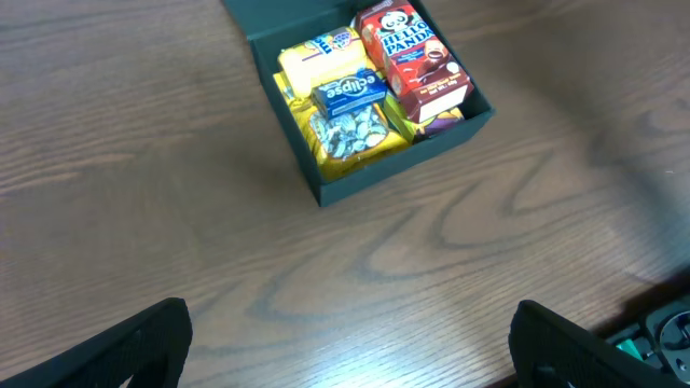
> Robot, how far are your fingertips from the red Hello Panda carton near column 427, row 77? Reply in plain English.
The distance separating the red Hello Panda carton near column 427, row 77 from the fingertips is 12.1 in.
